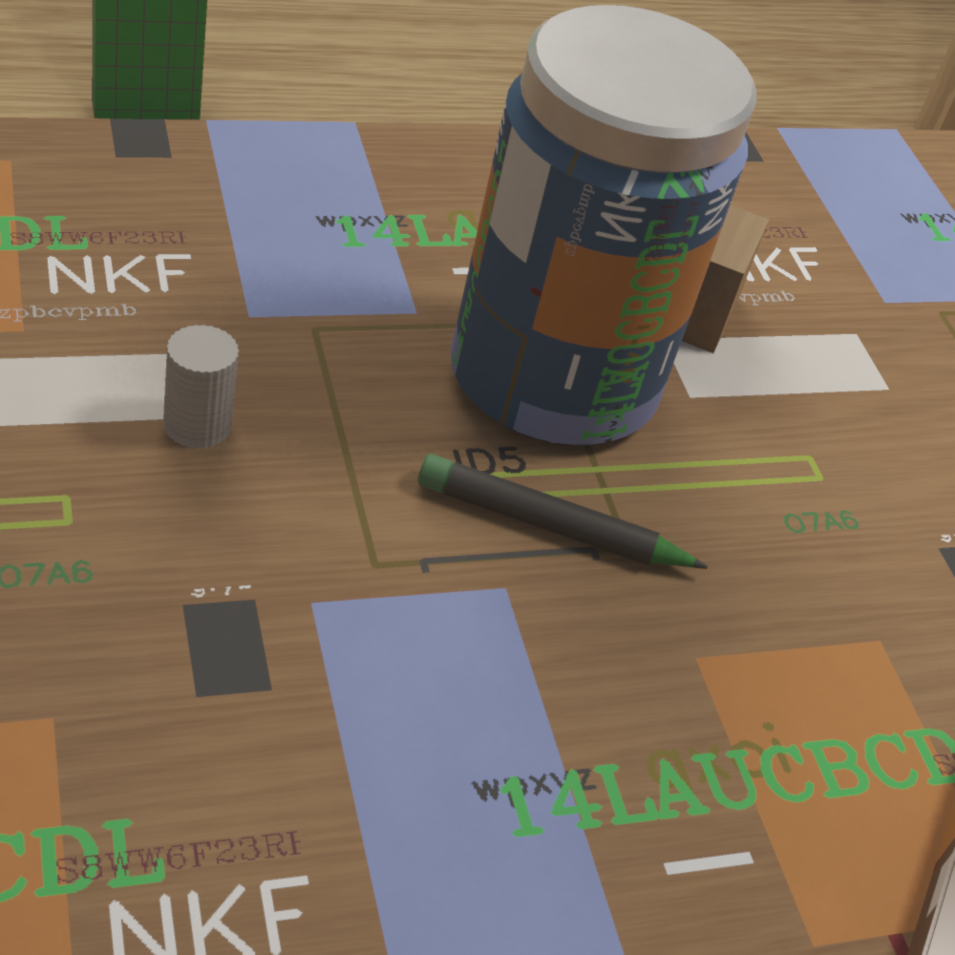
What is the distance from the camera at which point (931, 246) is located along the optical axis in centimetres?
63.7

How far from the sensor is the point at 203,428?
1.579 feet

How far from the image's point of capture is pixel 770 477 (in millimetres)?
524

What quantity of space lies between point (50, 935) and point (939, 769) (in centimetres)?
24.7

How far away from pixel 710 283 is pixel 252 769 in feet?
0.790

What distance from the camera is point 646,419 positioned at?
0.520 metres

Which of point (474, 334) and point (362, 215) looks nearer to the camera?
point (474, 334)

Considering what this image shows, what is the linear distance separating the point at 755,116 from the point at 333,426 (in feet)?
5.199

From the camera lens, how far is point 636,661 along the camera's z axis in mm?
459

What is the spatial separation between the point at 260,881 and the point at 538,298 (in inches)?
7.42

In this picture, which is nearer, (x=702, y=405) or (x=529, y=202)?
(x=529, y=202)

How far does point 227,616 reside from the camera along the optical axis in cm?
44.4

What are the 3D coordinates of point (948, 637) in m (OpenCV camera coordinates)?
(0.146, 0.049, 0.488)

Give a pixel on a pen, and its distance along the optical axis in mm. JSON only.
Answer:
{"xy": [551, 513], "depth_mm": 482}

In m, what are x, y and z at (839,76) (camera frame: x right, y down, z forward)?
(0.479, -0.529, 2.085)

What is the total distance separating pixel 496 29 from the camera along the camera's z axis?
6.600ft

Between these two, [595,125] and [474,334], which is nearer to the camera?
[595,125]

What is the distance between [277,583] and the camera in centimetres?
45.6

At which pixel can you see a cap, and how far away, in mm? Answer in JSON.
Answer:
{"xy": [200, 386], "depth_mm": 468}
